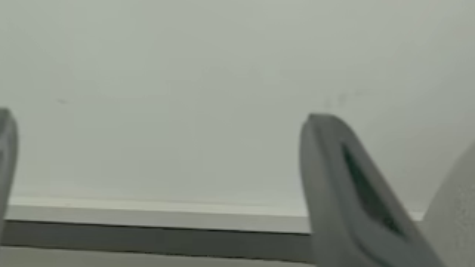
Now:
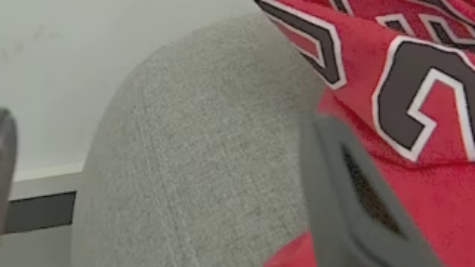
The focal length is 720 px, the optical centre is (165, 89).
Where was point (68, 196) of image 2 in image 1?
hidden
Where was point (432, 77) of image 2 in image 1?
out of view
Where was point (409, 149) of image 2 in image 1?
out of view
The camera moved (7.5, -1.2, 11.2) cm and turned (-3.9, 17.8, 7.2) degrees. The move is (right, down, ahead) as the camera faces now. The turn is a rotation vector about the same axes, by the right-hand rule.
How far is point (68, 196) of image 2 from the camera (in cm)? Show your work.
Match in image 1: hidden, so can't triangulate
Depth ≈ 67.8 cm
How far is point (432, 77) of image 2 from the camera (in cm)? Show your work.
Match in image 1: out of view, so can't triangulate
Depth ≈ 21.4 cm
